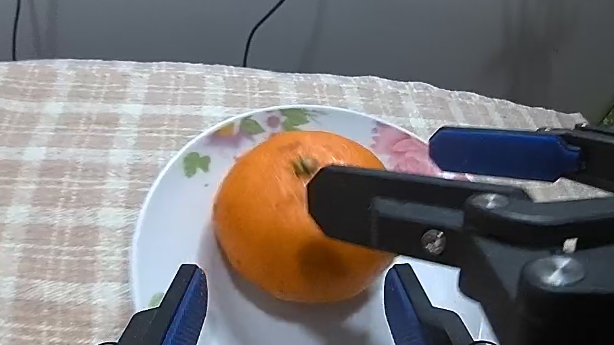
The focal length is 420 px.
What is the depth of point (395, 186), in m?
0.09
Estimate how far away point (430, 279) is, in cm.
18.6
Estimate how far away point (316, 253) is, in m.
0.13
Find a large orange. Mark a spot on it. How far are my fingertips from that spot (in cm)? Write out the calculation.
Where the fingertips would meet: pixel (295, 274), depth ≈ 13.1 cm
Large orange: pixel (268, 234), depth ≈ 13.5 cm
Ahead = object depth − fingertip depth = 13.5 − 13.1 = 0.4 cm
Right of the fingertips ≈ -0.9 cm
Down from the fingertips ≈ -1.2 cm
Total distance = √(ahead² + right² + down²) = √(0.4² + (-0.9)² + (-1.2)²) = 1.6 cm
